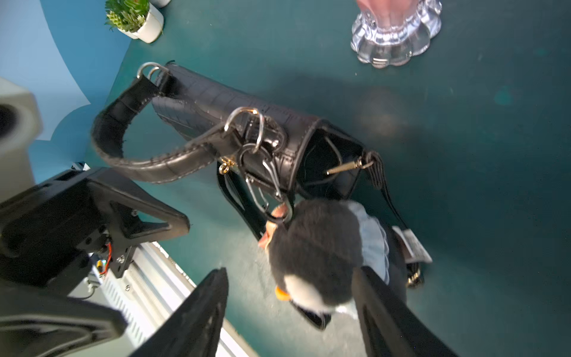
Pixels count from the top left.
I need to know if point (516, 336) is closer than 30 centimeters to the camera.
=> Yes.
Please compare point (87, 102) and point (506, 229) and say which is nearer to the camera.
=> Point (506, 229).
camera to point (465, 293) distance pls
=> Approx. 16.9 centimeters.
